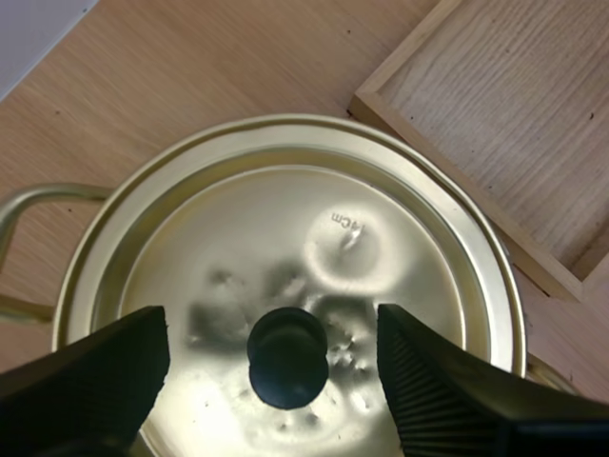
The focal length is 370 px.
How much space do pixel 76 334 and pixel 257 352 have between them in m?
0.074

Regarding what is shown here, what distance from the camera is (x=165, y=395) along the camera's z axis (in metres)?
0.136

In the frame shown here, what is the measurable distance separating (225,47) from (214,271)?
0.465ft

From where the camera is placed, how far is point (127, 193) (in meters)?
0.136

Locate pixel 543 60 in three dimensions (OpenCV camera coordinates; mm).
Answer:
(133, -92, 208)

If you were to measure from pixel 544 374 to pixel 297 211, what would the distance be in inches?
4.23

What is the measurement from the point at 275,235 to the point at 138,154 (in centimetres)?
11.8

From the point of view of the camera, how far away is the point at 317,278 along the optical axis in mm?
137

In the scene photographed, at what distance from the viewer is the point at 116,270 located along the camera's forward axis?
0.451ft

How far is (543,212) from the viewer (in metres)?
0.205

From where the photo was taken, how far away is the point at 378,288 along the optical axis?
0.454ft

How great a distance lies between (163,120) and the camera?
0.211 m

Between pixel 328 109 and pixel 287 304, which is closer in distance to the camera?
pixel 287 304

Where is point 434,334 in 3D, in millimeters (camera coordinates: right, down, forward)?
(30, 26, 88)

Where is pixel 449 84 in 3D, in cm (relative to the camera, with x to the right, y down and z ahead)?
(7.8, -7.8, 20.6)

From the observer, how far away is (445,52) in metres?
0.206

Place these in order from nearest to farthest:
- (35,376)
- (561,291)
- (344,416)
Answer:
1. (35,376)
2. (344,416)
3. (561,291)

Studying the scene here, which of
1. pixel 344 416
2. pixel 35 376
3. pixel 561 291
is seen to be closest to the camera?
pixel 35 376

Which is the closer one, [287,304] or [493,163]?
[287,304]

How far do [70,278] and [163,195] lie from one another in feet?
0.144

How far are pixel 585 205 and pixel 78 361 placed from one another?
0.244 m

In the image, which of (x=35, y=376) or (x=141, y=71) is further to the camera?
(x=141, y=71)

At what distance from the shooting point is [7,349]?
0.669 ft
